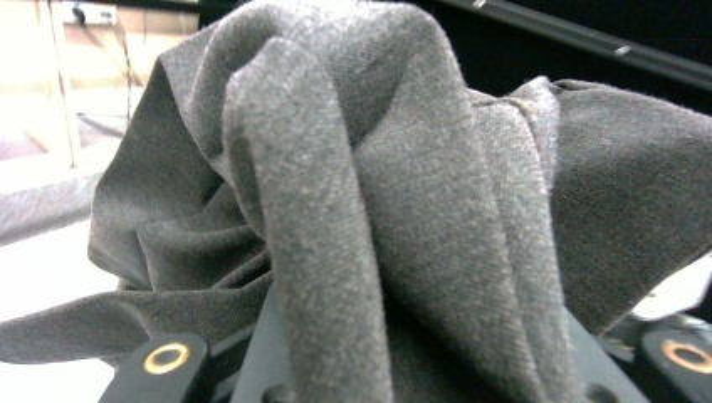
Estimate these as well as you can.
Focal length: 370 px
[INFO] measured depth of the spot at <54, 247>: 43.1 cm
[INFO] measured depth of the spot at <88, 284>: 38.6 cm
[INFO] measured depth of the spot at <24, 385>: 29.8 cm
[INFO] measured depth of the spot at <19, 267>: 39.5 cm
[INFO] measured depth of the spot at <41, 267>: 40.0 cm
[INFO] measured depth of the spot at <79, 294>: 37.3 cm
